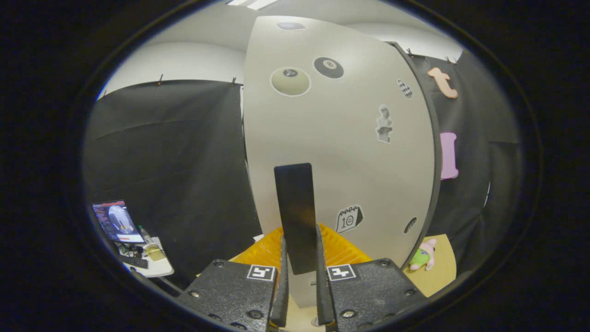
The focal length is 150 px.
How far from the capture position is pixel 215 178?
938 millimetres

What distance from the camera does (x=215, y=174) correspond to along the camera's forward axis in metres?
0.93

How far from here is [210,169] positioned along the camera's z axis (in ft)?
3.00
